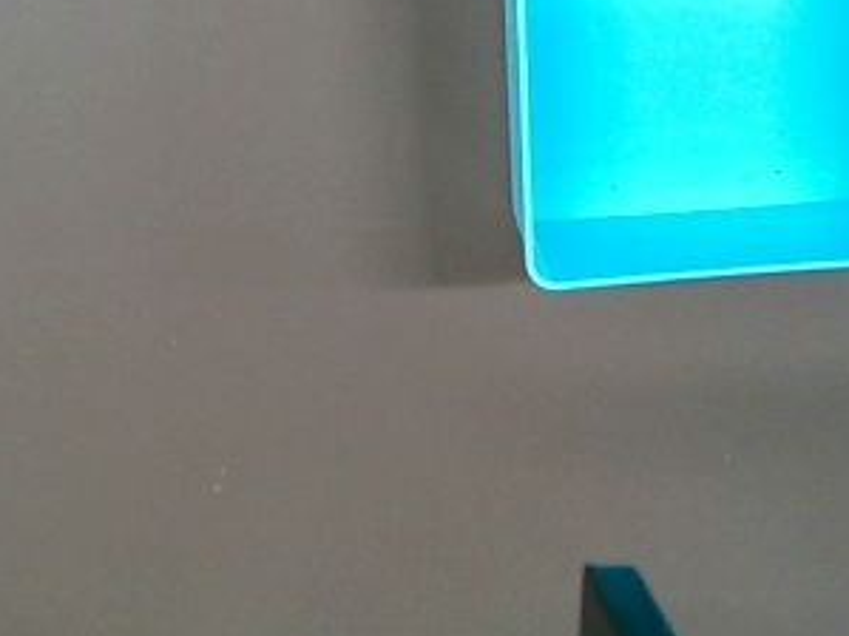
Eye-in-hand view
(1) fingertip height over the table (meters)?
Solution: 0.473 m
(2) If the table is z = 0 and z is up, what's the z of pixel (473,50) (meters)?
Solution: 0.000 m
